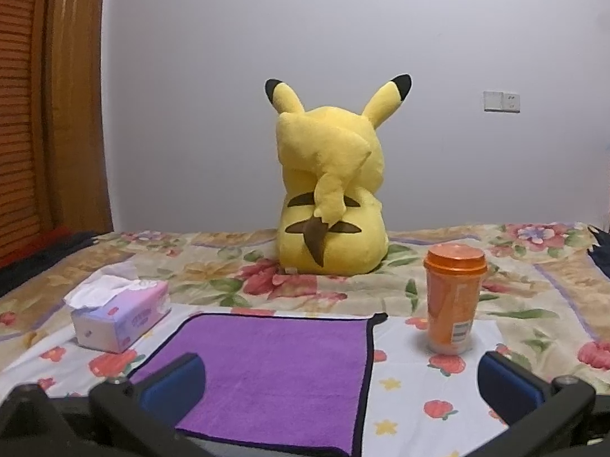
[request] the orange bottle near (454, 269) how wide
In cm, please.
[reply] From the image, the width of the orange bottle near (454, 269) is estimated at 6 centimeters.
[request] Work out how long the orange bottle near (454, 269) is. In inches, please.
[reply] Along its longest axis, the orange bottle near (454, 269) measures 6 inches.
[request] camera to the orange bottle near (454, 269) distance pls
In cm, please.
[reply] The camera is separated from the orange bottle near (454, 269) by 49 centimeters.
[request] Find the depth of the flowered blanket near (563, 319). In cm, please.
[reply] The distance between the lens and the flowered blanket near (563, 319) is 63 centimeters.
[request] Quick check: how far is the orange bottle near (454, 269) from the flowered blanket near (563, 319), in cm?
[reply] The orange bottle near (454, 269) and the flowered blanket near (563, 319) sit about 29 centimeters from each other.
